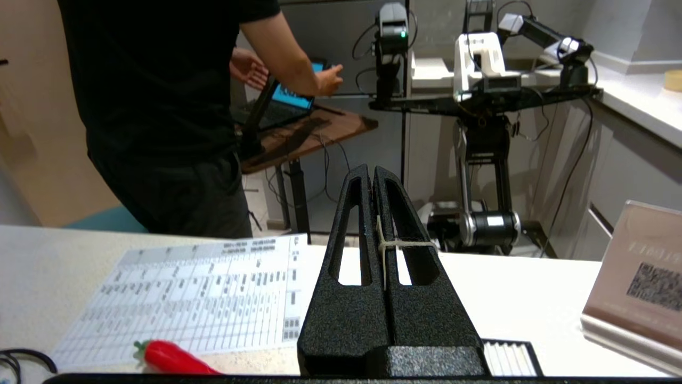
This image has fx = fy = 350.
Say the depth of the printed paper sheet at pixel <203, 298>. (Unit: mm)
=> Roughly 464 mm.
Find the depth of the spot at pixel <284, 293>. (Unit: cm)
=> Looks like 46.5 cm.
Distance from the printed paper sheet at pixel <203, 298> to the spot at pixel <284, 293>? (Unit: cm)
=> It comes to 10.9 cm.
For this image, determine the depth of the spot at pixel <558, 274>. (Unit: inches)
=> Maybe 18.2 in.
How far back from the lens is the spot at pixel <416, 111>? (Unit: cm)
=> It's 130.8 cm away.
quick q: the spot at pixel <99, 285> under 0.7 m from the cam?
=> Yes
